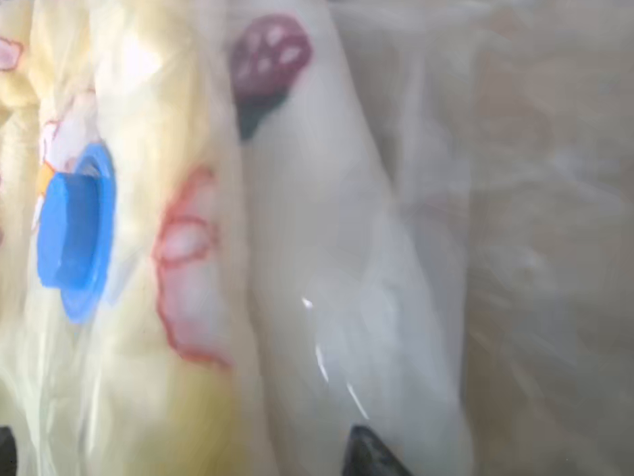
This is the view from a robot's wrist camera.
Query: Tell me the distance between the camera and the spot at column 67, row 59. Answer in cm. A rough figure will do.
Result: 16 centimetres
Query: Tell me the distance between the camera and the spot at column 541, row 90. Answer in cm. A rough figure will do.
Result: 12 centimetres
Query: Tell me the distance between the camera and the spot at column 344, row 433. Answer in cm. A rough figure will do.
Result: 12 centimetres
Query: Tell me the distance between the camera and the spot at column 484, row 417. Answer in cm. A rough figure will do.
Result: 12 centimetres
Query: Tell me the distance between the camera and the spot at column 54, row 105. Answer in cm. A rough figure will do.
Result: 16 centimetres
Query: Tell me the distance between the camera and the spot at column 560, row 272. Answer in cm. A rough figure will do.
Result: 12 centimetres
